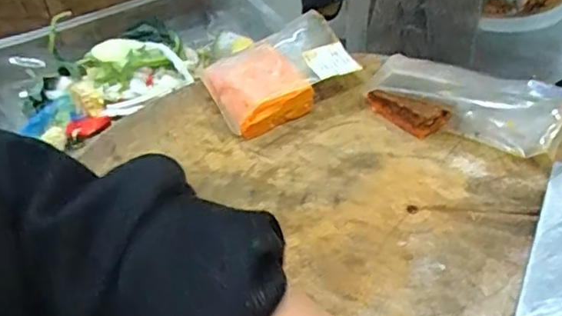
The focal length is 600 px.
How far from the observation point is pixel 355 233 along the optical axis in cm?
42.5

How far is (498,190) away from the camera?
43.8cm

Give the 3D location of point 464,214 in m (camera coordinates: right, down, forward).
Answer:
(0.130, 0.040, 0.425)

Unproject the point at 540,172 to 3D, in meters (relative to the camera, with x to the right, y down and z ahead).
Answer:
(0.189, 0.011, 0.439)

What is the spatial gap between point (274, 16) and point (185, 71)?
134 millimetres

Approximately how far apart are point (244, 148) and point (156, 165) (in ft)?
0.916

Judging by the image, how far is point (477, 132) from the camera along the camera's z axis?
47.2 cm

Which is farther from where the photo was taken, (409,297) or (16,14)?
(16,14)

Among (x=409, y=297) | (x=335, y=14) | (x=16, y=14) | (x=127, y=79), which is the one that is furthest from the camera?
(x=16, y=14)

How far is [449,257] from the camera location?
401 millimetres

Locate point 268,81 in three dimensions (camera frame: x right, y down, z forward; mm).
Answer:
(-10, -64, 504)

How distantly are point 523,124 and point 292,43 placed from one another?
20.5 centimetres

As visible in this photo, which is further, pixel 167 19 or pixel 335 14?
pixel 167 19

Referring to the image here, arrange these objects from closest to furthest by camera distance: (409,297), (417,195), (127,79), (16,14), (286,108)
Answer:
(409,297), (417,195), (286,108), (127,79), (16,14)

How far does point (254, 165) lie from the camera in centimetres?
48.4

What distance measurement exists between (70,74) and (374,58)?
1.279ft

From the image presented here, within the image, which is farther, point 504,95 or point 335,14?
point 335,14

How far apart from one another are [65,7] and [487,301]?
0.600m

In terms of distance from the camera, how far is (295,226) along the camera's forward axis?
1.417ft

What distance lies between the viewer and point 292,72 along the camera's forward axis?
0.508 metres

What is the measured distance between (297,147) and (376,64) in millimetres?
115

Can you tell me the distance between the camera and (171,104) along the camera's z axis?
0.549 metres

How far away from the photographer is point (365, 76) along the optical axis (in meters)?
0.532
